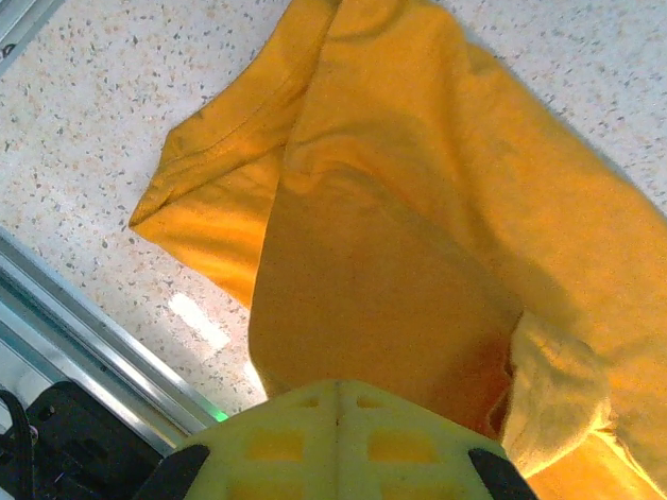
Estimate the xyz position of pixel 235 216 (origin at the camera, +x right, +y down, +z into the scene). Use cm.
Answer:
(-5.3, -1.8, 22.4)

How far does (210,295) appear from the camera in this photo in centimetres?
24.2

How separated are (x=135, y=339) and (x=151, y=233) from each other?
0.068m

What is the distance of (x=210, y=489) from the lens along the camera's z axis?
0.177ft

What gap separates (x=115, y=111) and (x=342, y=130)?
12.9 centimetres

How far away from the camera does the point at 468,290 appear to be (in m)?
0.215

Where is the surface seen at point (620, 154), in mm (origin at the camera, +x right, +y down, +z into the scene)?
(169, -56, 241)

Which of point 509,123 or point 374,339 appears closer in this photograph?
point 374,339

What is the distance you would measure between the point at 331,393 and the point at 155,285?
0.190m

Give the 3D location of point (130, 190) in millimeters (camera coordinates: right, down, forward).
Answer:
(-117, -34, 236)

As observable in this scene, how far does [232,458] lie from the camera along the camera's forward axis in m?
0.061

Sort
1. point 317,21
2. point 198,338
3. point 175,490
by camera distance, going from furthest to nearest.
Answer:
1. point 198,338
2. point 317,21
3. point 175,490

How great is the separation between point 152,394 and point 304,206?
0.146m

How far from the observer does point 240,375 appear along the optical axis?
246 millimetres

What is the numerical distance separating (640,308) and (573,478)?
10.9cm

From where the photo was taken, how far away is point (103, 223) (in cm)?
23.7

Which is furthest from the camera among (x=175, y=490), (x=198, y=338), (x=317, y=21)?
(x=198, y=338)

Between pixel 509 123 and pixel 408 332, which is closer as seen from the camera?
pixel 408 332

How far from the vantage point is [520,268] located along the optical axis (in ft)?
0.781

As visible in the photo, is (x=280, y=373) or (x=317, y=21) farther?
(x=317, y=21)

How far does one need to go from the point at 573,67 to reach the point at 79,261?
0.308 metres

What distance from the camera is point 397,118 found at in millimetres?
233

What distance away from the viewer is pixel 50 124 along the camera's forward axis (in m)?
0.232
